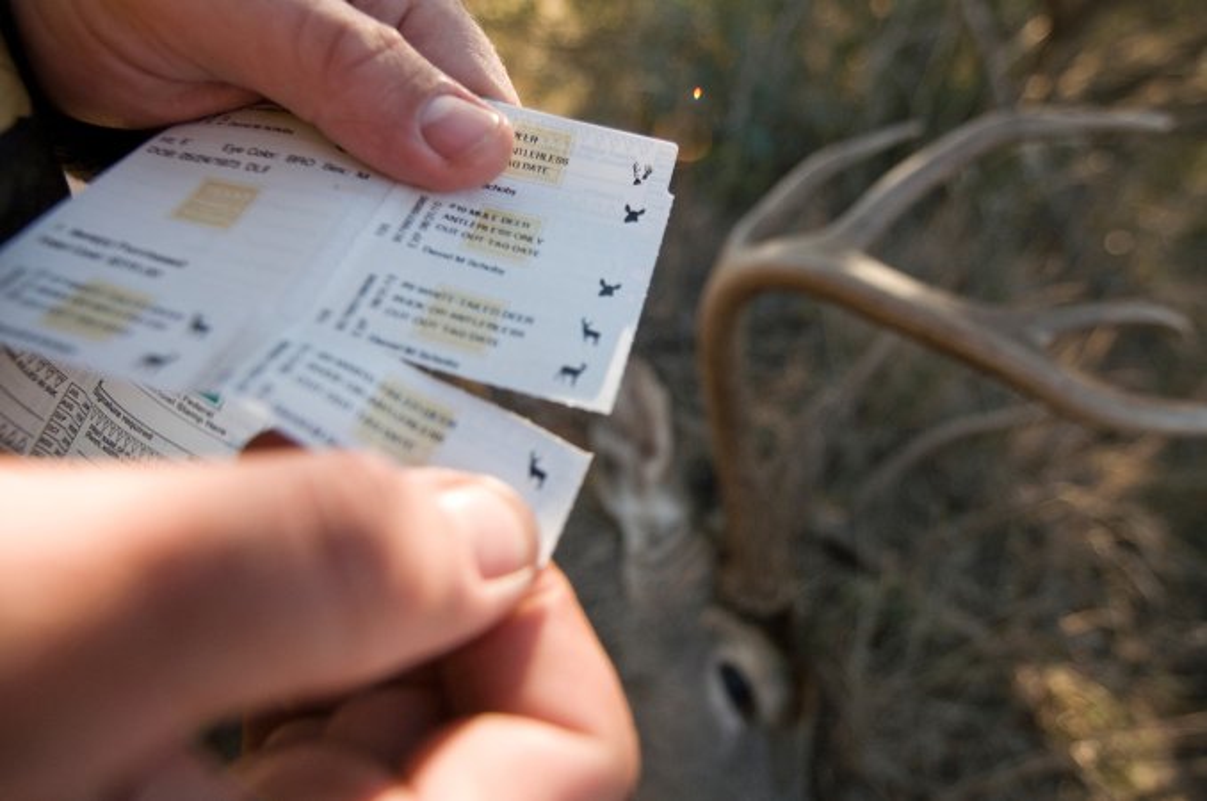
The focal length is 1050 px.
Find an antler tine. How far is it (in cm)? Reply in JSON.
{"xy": [963, 155], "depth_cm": 49.5}
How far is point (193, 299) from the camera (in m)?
0.234
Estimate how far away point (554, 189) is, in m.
0.279
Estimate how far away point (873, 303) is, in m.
0.468
